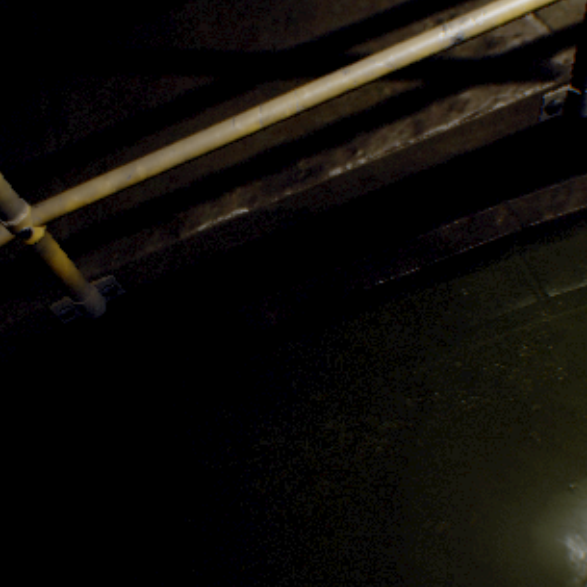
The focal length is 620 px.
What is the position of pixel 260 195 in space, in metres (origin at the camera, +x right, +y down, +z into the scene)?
(-0.09, -0.23, 1.47)

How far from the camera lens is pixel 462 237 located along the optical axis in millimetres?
2152

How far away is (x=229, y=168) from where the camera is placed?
1534 mm

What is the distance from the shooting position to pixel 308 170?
1483 mm

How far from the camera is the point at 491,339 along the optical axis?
2.26m

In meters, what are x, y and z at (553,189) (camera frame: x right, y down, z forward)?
(0.82, -0.34, 2.19)

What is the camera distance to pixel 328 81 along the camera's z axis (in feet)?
4.00

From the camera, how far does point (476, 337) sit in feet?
7.30

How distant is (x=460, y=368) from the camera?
2224 millimetres

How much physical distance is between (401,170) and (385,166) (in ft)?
0.16

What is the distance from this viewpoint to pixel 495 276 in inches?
88.2

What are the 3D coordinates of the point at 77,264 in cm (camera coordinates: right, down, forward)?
(-54, -7, 145)

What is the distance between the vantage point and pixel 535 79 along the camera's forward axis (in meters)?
1.50

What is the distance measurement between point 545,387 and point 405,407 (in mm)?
435

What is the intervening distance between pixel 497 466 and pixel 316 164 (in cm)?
115
